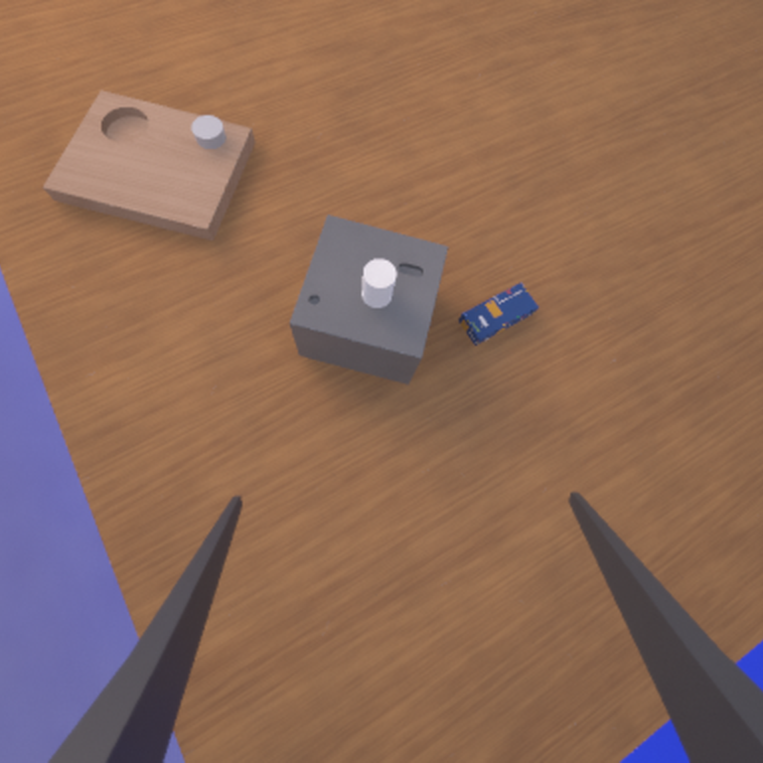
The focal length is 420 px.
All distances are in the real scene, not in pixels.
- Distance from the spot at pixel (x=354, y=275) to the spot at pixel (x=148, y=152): 27 cm
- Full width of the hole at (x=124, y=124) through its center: 5 cm
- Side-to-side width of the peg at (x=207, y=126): 3 cm
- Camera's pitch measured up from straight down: 17 degrees
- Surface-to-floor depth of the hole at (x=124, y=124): 1 cm
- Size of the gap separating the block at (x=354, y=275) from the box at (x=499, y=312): 3 cm
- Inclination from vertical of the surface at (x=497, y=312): 89 degrees
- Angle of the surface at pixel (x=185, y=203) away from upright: 90 degrees
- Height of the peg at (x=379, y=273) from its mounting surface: 3 cm
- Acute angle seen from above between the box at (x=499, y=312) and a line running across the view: 30 degrees
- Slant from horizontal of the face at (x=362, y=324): 0 degrees
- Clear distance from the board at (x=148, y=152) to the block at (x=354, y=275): 12 cm
